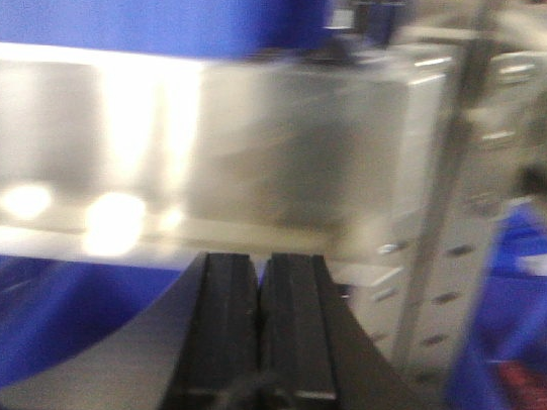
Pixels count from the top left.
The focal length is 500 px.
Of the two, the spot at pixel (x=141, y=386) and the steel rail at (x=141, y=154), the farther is the steel rail at (x=141, y=154).
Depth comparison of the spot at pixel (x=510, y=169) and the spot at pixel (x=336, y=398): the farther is the spot at pixel (x=510, y=169).
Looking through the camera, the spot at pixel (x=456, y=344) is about 0.474 m away.
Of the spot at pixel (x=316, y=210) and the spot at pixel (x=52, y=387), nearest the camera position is the spot at pixel (x=52, y=387).
